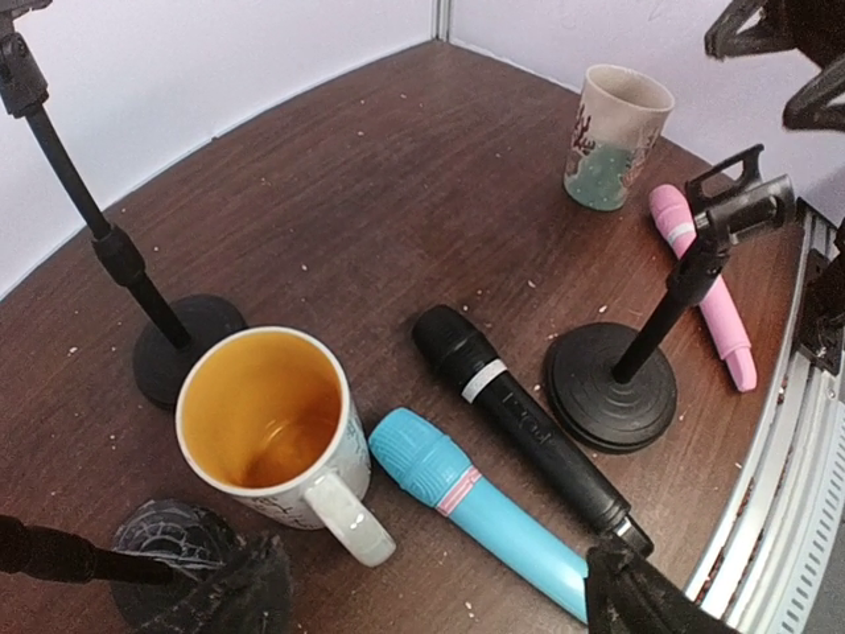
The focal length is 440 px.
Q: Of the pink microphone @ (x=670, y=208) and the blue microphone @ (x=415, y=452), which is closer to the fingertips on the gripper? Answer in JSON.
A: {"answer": "blue microphone"}
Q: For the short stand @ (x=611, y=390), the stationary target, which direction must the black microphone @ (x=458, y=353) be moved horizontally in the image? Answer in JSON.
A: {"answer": "right"}
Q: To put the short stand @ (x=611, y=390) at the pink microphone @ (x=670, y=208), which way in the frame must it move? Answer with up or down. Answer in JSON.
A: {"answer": "up"}
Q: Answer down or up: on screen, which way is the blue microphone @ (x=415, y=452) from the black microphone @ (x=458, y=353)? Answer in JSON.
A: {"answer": "down"}
